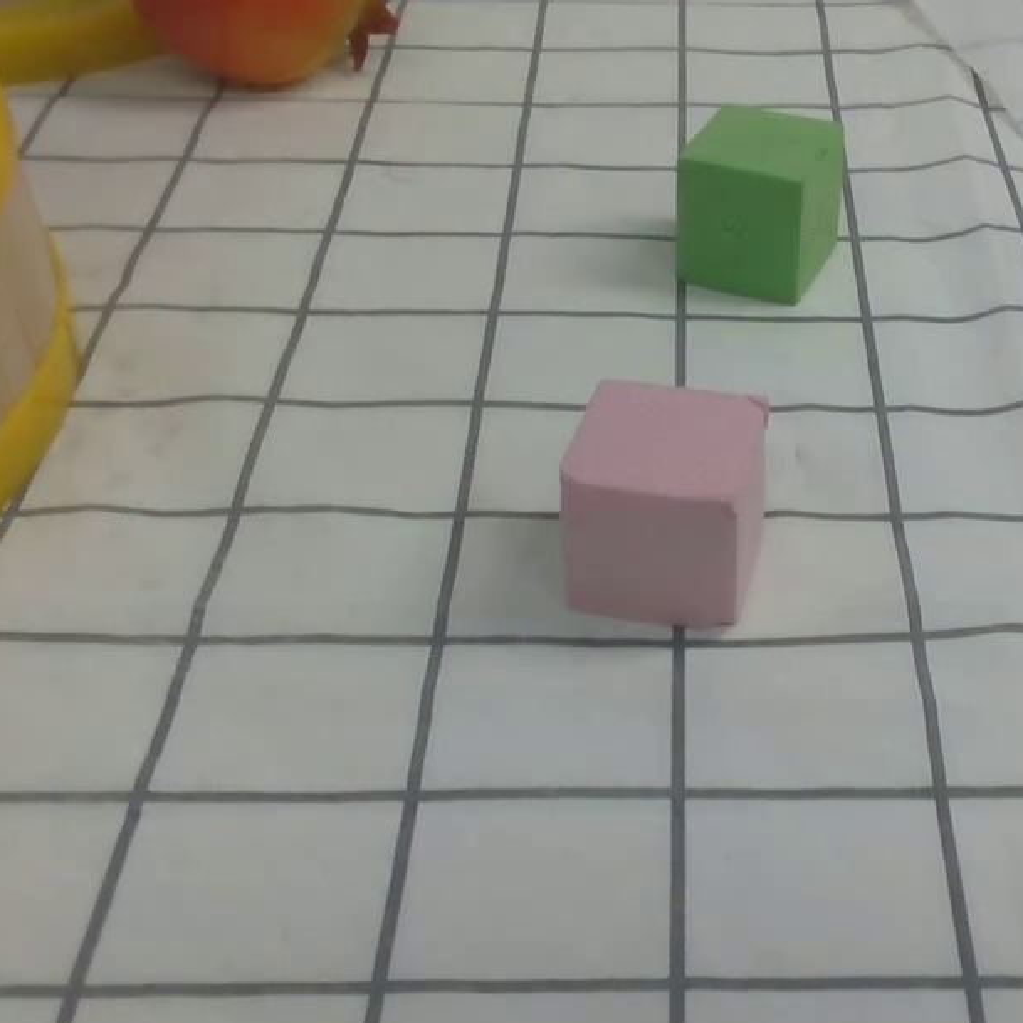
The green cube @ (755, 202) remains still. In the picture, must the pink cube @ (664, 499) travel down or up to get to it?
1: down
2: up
2
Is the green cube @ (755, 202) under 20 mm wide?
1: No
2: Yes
1
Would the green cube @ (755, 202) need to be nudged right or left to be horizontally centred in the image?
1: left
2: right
1
